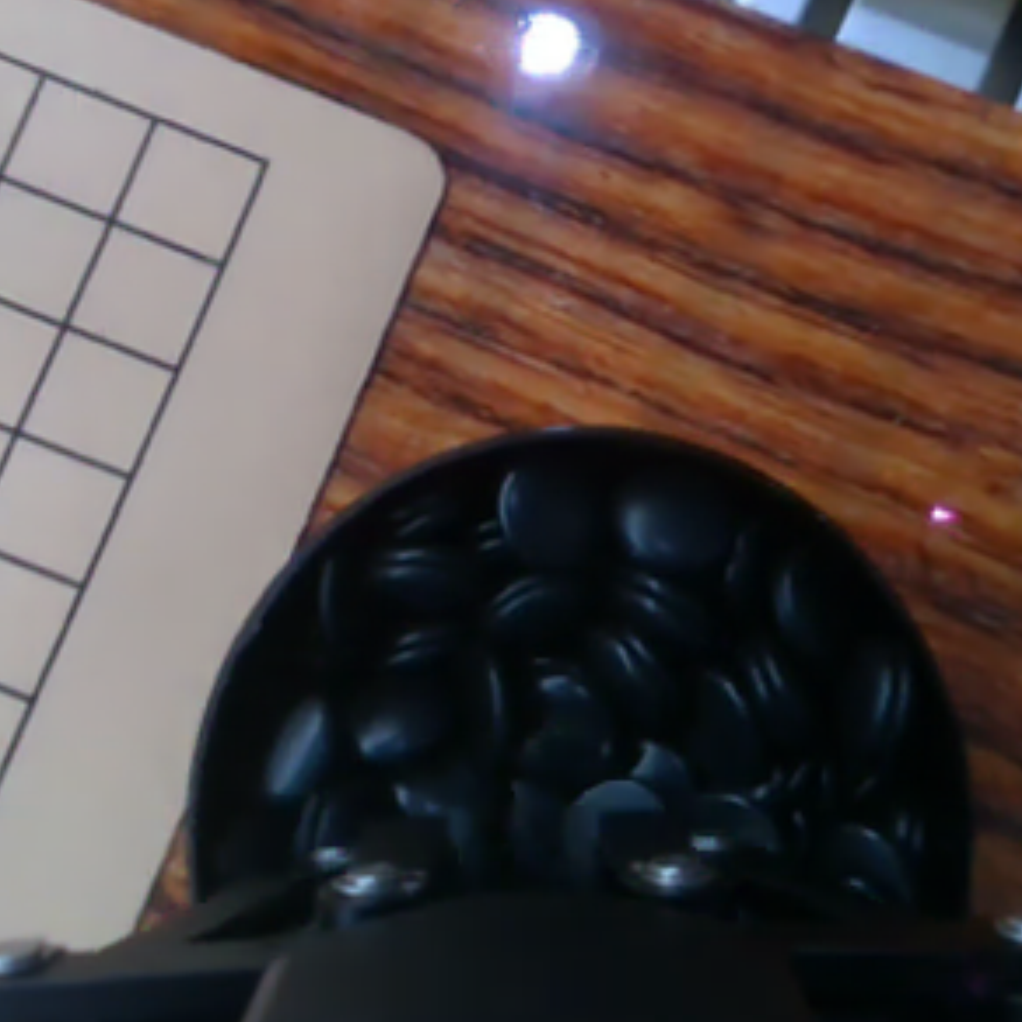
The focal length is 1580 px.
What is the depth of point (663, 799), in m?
0.266
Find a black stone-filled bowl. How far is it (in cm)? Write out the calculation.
Location: (586, 635)
Edge pixels: (228, 659), (935, 676)
Apparent span = √((935 − 228)² + (676 − 659)²) = 707 px
True span ≈ 11.7 cm
Depth = focal length × true span ÷ apparent span = 1580 × 11.7 ÷ 707 = 26.1 cm
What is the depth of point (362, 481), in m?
0.309
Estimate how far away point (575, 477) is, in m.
0.268
